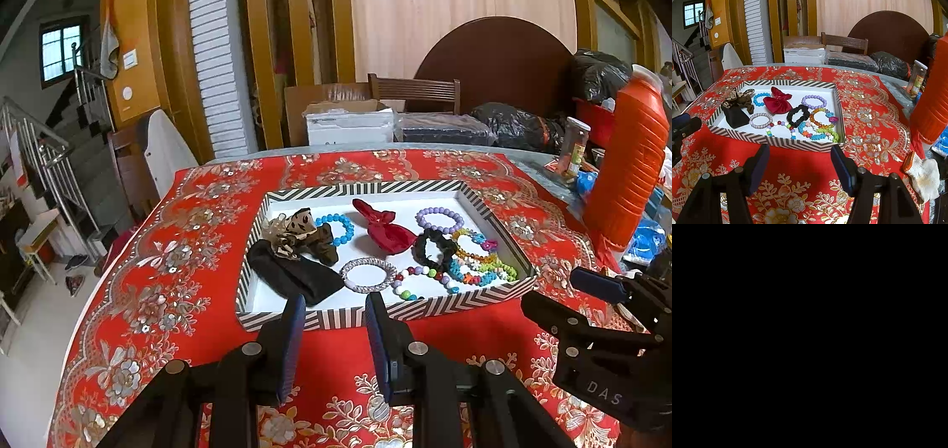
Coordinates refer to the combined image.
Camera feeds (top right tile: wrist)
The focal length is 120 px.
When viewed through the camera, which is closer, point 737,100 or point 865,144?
point 865,144

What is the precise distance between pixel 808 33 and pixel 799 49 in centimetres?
39.8

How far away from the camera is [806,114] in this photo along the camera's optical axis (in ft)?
0.970

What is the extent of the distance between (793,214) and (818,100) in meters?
0.299

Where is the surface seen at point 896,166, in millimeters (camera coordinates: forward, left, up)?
(193, -192, -115)

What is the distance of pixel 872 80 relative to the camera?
49.8 centimetres

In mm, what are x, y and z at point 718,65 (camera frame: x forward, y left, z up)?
(961, 992, 524)

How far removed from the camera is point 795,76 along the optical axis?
19.22 inches

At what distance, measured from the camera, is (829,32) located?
955mm

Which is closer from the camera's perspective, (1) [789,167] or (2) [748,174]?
(2) [748,174]

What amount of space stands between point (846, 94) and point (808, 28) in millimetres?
820

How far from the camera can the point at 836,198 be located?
15.7 centimetres

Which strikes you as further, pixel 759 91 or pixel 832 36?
pixel 832 36

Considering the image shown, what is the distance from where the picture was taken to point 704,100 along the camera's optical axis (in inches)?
14.47

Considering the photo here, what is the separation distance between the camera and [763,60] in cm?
111.2

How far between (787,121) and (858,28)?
1.101 m

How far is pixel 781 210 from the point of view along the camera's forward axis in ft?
0.449
